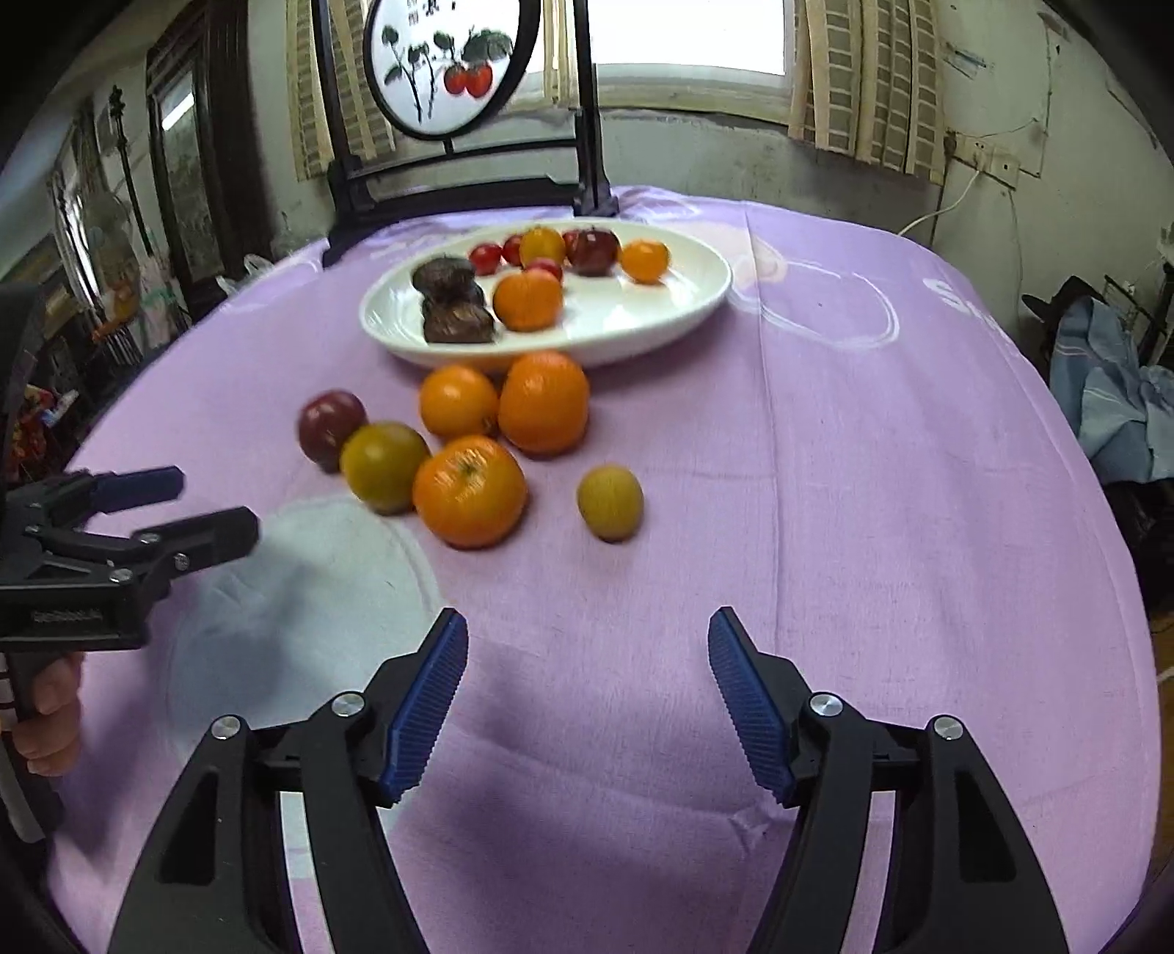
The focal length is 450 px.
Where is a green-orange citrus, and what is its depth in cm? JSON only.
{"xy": [384, 466], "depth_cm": 16.9}
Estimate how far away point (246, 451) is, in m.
0.23
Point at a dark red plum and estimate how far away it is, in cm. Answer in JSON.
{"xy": [330, 428], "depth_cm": 18.9}
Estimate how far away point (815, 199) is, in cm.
77.3
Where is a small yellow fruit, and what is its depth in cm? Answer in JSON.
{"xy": [610, 501], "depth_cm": 16.2}
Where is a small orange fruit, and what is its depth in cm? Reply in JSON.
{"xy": [644, 261], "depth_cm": 28.7}
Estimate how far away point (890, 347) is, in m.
0.25
